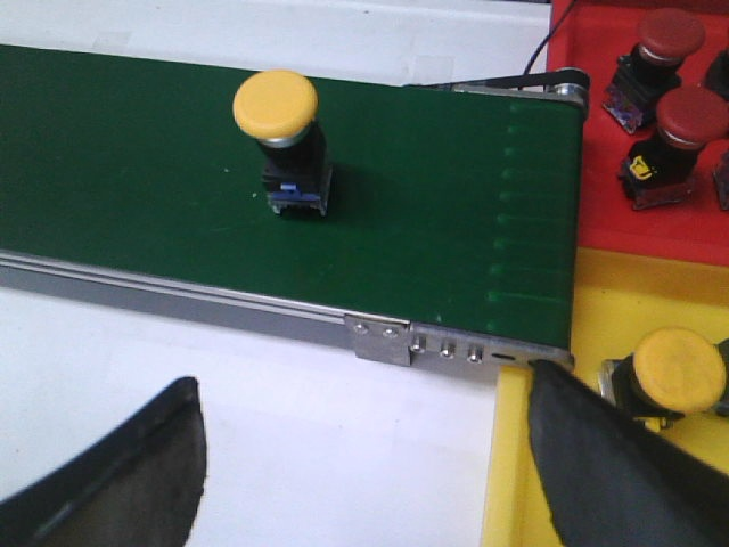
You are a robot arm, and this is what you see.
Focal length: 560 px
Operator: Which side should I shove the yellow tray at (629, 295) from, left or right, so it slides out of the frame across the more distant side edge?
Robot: right
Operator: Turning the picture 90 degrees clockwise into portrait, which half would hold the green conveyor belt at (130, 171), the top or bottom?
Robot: top
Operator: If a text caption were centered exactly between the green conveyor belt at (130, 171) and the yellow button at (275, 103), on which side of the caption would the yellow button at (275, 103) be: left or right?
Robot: right
